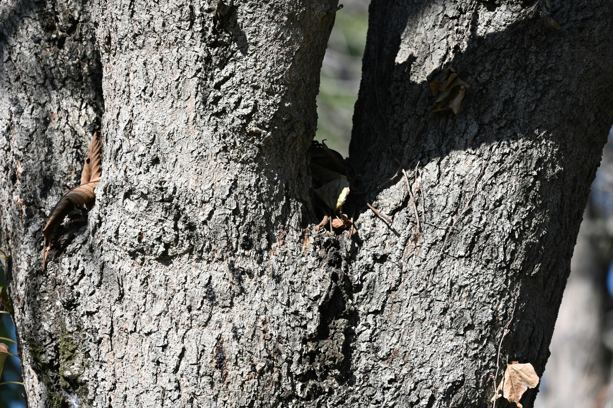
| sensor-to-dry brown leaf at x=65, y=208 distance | 23.7 inches |
